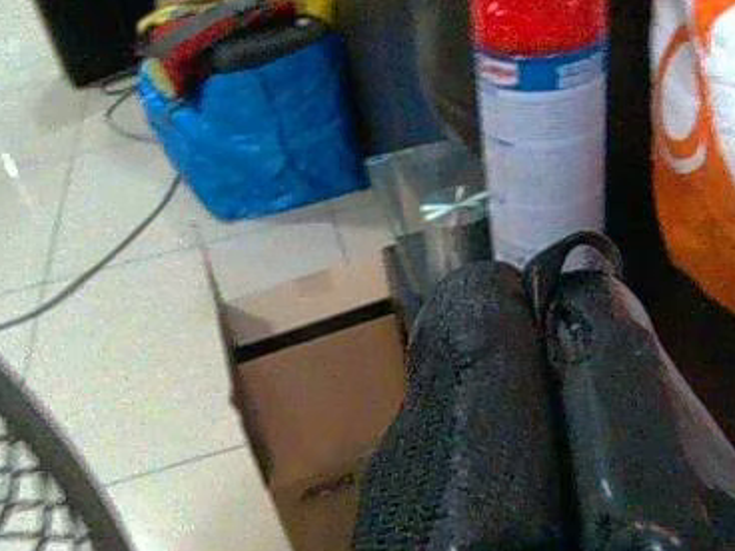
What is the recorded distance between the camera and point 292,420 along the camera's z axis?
0.87 m

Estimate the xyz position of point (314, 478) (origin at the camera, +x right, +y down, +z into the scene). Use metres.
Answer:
(-0.053, 0.207, 0.849)

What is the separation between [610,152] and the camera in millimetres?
406

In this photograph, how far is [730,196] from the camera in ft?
1.01

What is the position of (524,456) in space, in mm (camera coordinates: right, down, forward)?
(12, 14, 63)

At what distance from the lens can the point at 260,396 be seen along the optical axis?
880 mm

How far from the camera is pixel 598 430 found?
6.3 centimetres

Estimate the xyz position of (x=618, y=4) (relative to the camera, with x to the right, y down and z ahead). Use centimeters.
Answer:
(11.5, -12.5, 36.1)

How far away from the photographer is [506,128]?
37.0cm

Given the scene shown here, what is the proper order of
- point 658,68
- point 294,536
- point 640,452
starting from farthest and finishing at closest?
1. point 294,536
2. point 658,68
3. point 640,452

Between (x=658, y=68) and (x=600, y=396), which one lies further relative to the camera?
(x=658, y=68)

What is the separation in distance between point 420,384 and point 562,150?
1.020 feet

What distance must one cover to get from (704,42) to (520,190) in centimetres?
11.8

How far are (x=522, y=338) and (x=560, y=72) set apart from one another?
11.50 inches

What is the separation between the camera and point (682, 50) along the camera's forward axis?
0.32m

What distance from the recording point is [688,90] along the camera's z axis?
1.047 ft

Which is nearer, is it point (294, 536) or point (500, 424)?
point (500, 424)

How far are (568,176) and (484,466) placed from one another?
1.089 feet

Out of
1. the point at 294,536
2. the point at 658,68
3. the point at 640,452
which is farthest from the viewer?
the point at 294,536

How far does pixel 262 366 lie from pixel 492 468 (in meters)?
0.84

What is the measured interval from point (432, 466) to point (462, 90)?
0.45 meters

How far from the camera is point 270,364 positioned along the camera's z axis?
88.8cm

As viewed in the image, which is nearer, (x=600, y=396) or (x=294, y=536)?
(x=600, y=396)
